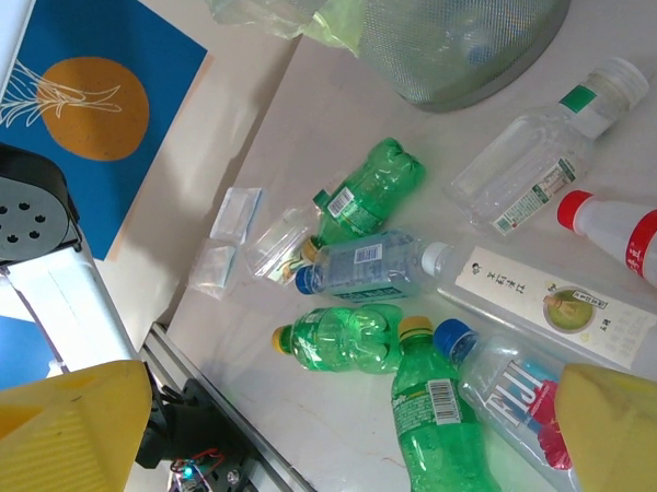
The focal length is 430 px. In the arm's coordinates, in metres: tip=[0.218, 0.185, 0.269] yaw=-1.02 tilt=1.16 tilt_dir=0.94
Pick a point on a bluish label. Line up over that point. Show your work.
Bluish label: pixel (366, 265)
Spot straight below the gripper: (632, 452)
Offset right in the image ≈ -0.160 m
Offset up in the image ≈ 0.157 m
Image right, in the arm's axes = (cos(yaw), sin(yaw)) = (cos(-1.02), sin(-1.02)) = (0.523, -0.852)
Image up, in the arm's axes = (-sin(yaw), cos(yaw)) = (0.852, 0.523)
Move = offset right × image right + offset up × image up = -0.160 × (0.523, -0.852) + 0.157 × (0.852, 0.523) = (0.050, 0.218) m
New position = tip + move = (0.218, 0.185) + (0.050, 0.218) = (0.268, 0.403) m
Distance to move = √(0.050² + 0.218²) = 0.224 m
Lined up to begin with (within 0.02 m)? 0.224 ≥ 0.02, so no
